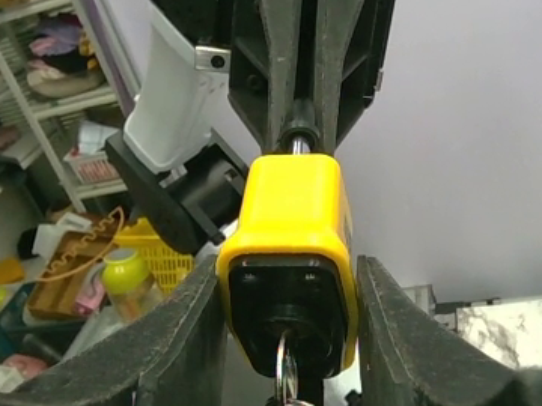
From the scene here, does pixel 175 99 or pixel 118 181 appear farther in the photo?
pixel 118 181

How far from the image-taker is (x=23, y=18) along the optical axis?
92.58 inches

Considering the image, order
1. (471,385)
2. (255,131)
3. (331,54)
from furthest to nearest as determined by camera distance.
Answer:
(255,131), (331,54), (471,385)

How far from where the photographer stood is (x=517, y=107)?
0.670m

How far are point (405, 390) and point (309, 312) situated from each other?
55mm

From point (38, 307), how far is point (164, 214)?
182.8cm

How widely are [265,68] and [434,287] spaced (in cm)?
70.3

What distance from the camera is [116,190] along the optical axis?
2526 mm

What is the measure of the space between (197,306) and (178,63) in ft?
1.120

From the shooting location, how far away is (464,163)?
2.381 feet

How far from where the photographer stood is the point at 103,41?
697 millimetres

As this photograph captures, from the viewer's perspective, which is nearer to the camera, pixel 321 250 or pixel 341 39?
pixel 321 250

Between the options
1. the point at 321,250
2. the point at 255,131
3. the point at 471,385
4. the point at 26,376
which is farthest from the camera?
the point at 26,376

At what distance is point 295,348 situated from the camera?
4.95 inches

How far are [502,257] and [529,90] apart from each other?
0.808 ft

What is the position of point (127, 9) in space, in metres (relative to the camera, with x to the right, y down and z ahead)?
(-0.165, -0.223, 0.691)

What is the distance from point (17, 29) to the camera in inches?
93.89

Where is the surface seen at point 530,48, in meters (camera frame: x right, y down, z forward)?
(0.288, -0.171, 0.630)

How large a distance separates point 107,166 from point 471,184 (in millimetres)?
1962

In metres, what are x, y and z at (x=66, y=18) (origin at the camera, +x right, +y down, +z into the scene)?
(-0.765, -0.696, 2.273)

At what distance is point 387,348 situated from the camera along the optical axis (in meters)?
0.088

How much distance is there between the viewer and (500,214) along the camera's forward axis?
2.474 feet

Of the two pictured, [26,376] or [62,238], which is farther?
[62,238]
